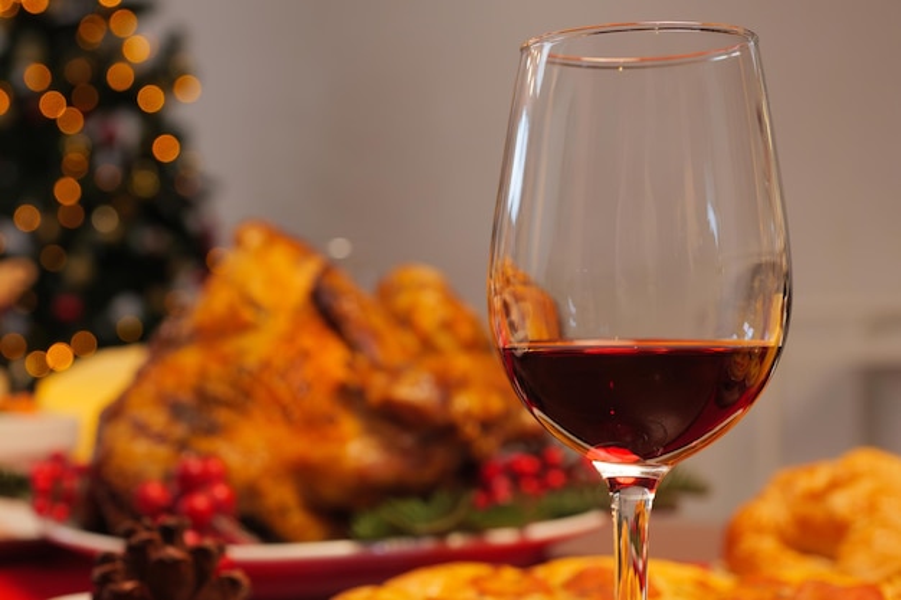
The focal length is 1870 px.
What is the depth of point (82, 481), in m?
1.439
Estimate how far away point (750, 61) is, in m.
0.912
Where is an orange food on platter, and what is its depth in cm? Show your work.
Pixel: (308, 390)
Endpoints: (101, 416), (503, 373)
Span in the image = √((503 − 101)² + (416 − 373)²) = 404 px
Real span ≈ 30.0 cm
Distance = focal length × real span ÷ span in the image = 1870 × 30.0 ÷ 404 = 138.9 cm
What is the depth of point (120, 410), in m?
1.393
